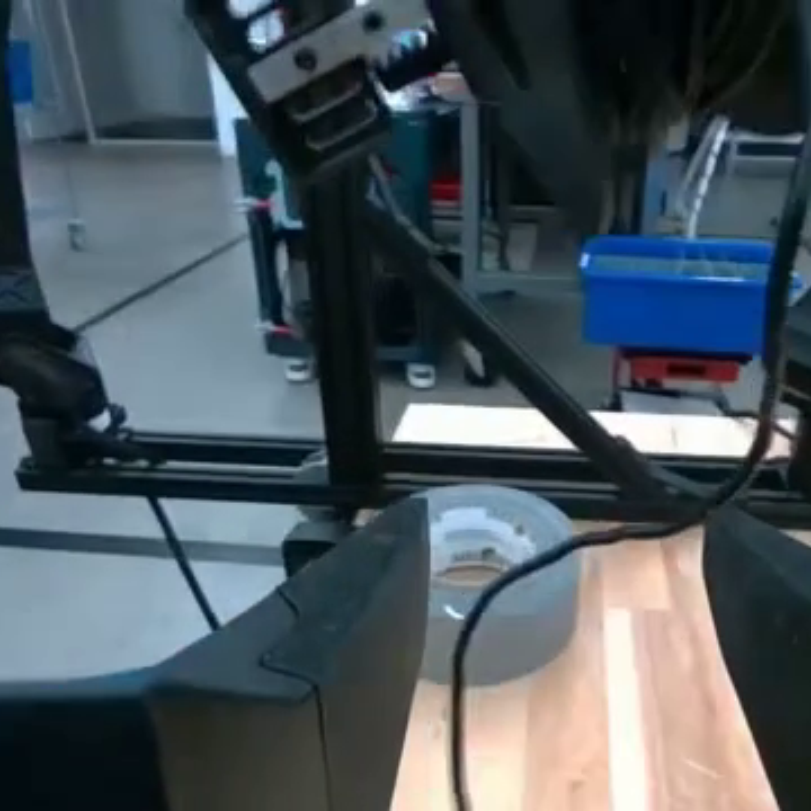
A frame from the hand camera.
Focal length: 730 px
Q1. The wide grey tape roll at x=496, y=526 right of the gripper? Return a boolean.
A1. False

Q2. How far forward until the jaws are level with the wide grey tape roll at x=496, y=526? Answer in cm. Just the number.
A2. 32.4

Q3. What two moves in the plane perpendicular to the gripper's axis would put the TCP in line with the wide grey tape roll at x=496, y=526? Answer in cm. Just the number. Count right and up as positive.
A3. -1.6, -18.3

